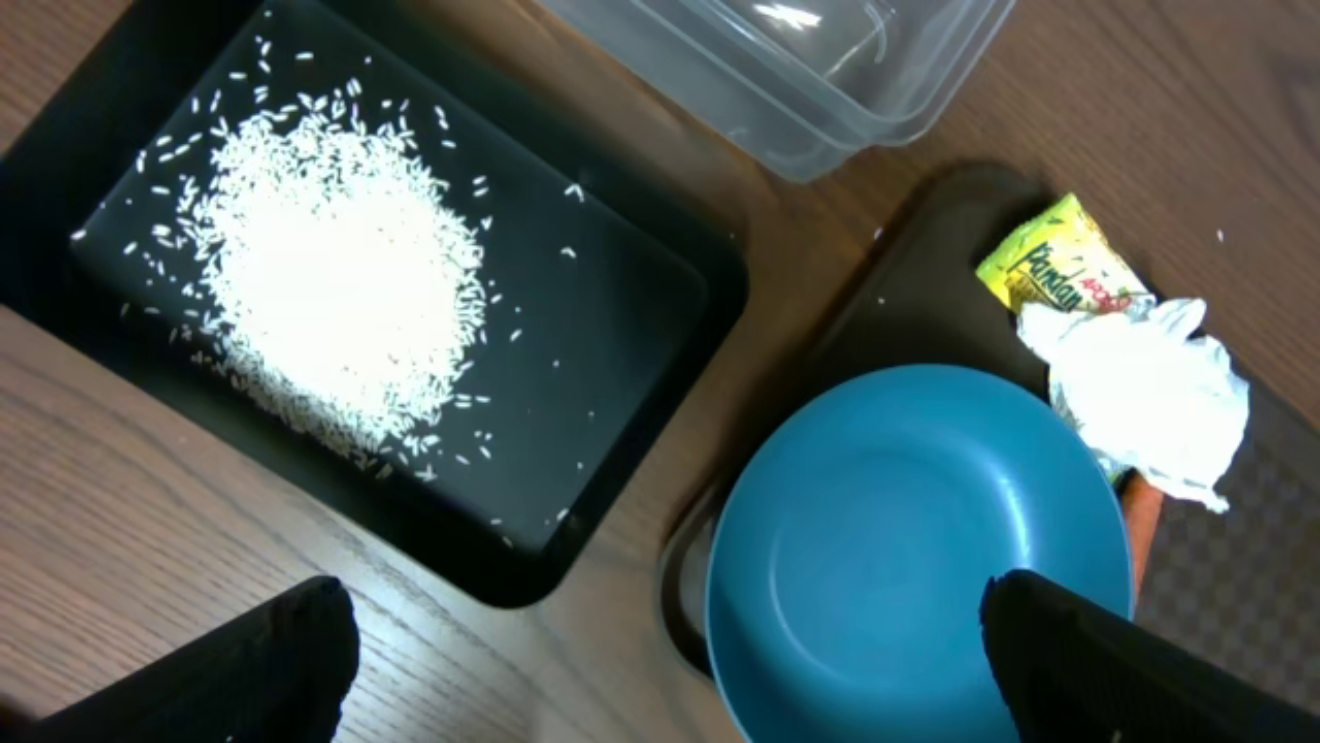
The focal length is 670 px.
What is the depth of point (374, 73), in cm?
31.1
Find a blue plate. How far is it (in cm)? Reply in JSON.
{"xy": [922, 486], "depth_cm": 34.0}
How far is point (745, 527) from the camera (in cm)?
31.4
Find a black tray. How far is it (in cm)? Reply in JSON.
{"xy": [625, 312], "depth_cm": 32.5}
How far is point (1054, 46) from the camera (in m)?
0.368
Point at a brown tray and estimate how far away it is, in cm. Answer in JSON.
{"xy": [1230, 601], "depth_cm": 36.8}
